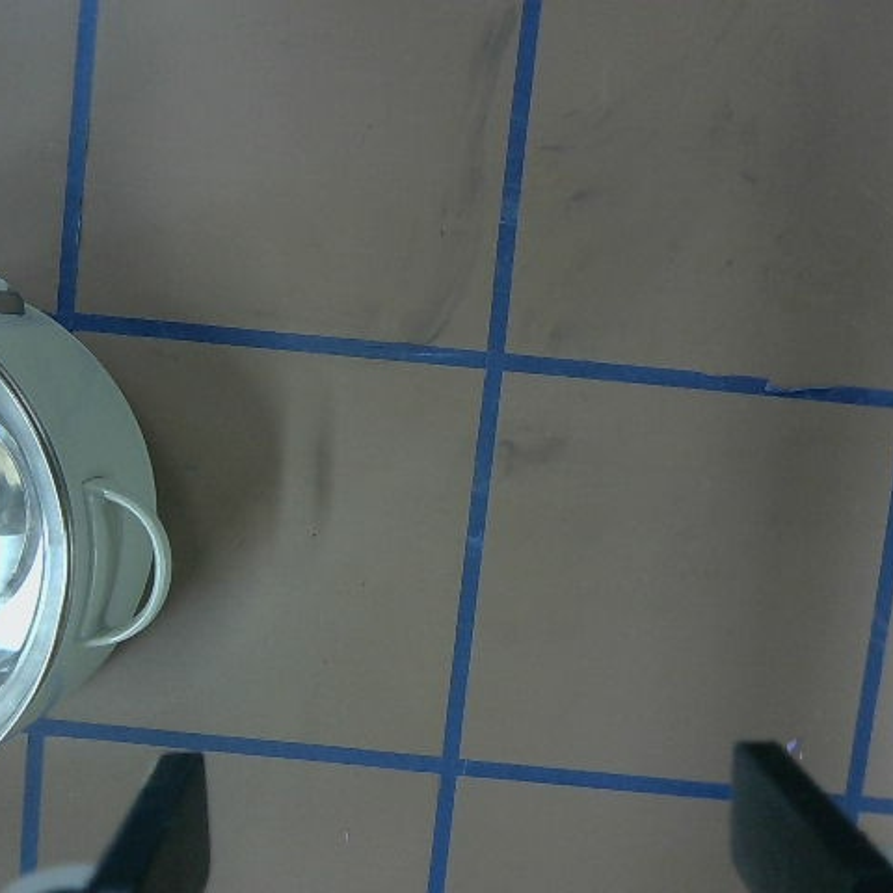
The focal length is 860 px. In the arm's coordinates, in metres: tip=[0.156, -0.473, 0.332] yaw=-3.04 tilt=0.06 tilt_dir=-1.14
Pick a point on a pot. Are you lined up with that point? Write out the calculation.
Pot: at (80, 503)
Where the gripper would land: (433, 527)
Error right in the image ≈ -0.152 m
Error up in the image ≈ 0.029 m
Image right, in the arm's axes = (cos(yaw), sin(yaw)) = (cos(-3.04), sin(-3.04)) = (-0.995, -0.101)
Image up, in the arm's axes = (-sin(yaw), cos(yaw)) = (0.101, -0.995)
Move = error right × image right + error up × image up = -0.152 × (-0.995, -0.101) + 0.029 × (0.101, -0.995) = (0.154, -0.014) m
Goal = tip + move = (0.156, -0.473) + (0.154, -0.014) = (0.310, -0.487) m
Length of the move = √(0.154² + (-0.014)²) = 0.155 m
Lined up (within 0.02 m)? 0.155 ≥ 0.02, so no
